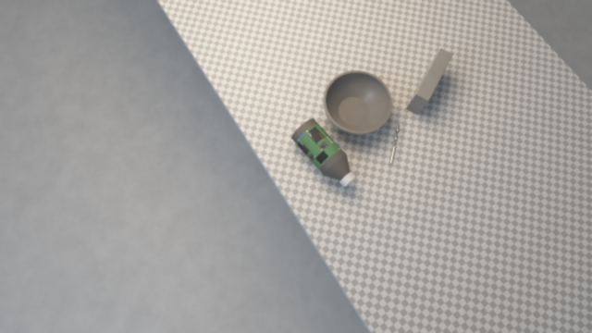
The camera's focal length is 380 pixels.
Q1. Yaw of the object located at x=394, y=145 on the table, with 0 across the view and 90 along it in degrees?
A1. 75°

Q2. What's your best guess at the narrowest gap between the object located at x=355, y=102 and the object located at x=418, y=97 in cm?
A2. 4.2 cm

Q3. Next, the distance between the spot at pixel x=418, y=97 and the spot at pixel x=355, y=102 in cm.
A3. 12.8 cm

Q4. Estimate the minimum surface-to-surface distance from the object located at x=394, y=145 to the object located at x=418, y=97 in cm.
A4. 4.2 cm

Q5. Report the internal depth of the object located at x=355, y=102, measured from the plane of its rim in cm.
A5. 4.6 cm

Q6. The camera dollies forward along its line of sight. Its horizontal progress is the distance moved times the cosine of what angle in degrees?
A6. 74°

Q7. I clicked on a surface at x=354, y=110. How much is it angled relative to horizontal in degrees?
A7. 0°

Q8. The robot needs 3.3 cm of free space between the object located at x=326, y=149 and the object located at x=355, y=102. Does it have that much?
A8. nope

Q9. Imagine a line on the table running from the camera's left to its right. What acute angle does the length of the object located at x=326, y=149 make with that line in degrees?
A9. 50°

